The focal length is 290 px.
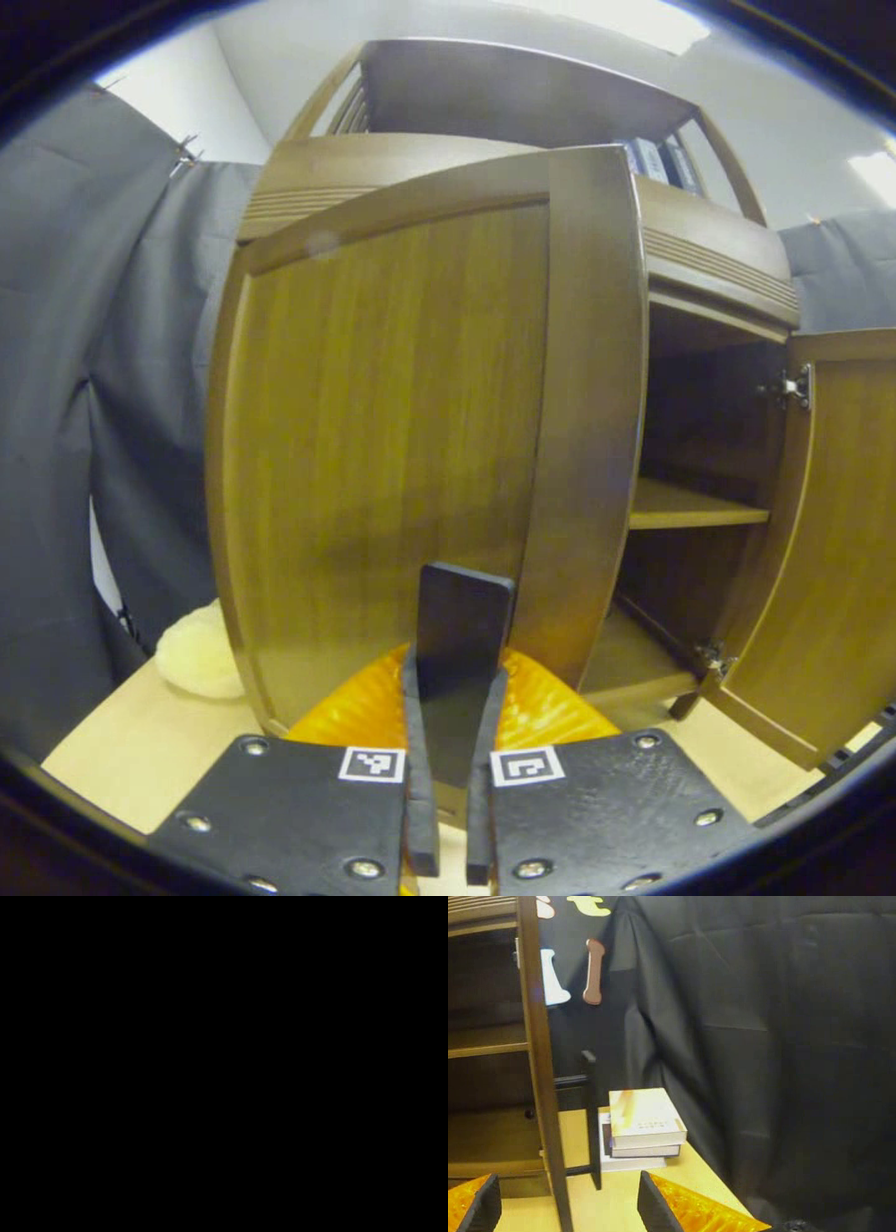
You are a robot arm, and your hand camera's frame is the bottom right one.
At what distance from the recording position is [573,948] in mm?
1068

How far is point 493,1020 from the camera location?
22.28 inches

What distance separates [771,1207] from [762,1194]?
6.6 cm

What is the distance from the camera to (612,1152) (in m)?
0.63

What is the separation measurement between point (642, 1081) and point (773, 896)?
1.00 metres

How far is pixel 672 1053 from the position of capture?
48.21 inches

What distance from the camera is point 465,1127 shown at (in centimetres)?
53.9

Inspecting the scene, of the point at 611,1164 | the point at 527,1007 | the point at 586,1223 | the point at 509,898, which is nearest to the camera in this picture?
the point at 527,1007

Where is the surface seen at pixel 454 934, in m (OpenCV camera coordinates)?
(-0.295, -0.224, 0.284)

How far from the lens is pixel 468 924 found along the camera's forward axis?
0.29 metres

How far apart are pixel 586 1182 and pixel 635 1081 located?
75.7 centimetres

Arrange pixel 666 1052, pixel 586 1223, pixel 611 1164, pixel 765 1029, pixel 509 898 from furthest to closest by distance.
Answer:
pixel 666 1052 > pixel 765 1029 > pixel 611 1164 > pixel 586 1223 > pixel 509 898

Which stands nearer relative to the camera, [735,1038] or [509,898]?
[509,898]

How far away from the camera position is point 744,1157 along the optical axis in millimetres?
928

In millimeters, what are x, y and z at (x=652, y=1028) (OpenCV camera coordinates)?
(-86, -180, 1290)

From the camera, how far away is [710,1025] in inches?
39.58

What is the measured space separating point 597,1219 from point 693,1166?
0.852 feet

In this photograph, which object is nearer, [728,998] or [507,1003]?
[507,1003]

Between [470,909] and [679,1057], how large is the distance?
99.5 cm

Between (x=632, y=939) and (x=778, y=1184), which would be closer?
(x=778, y=1184)

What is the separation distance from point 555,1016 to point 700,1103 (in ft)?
2.23

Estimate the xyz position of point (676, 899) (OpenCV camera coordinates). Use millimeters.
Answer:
(80, -738, 994)

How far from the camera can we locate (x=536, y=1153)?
49.4 cm
